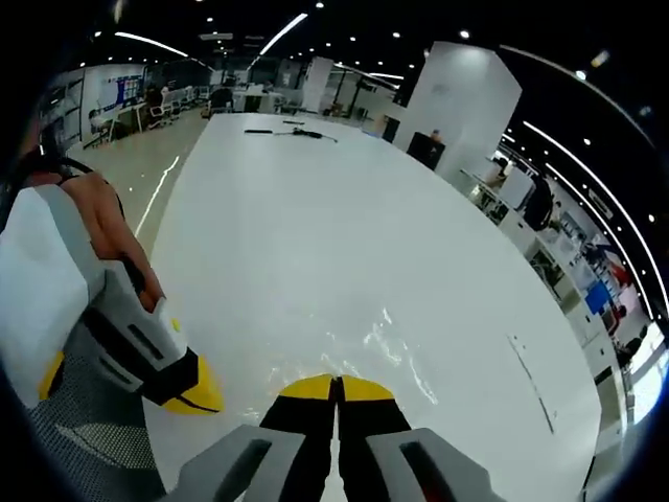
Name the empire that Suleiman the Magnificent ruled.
The Ottoman Empire
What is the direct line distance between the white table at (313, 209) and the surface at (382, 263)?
169 mm
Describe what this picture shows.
A wide-angle view from a gripper over a long, mostly bare table in a large open office, with a hand holding another gripper device on the left and people at desks in the background.
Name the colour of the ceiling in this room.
Black
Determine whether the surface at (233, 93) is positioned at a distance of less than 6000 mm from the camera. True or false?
true
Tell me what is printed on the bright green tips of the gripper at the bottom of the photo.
The gripper's tips are yellow rather than green, and no printing is visible on them.
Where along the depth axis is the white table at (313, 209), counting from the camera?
417 mm
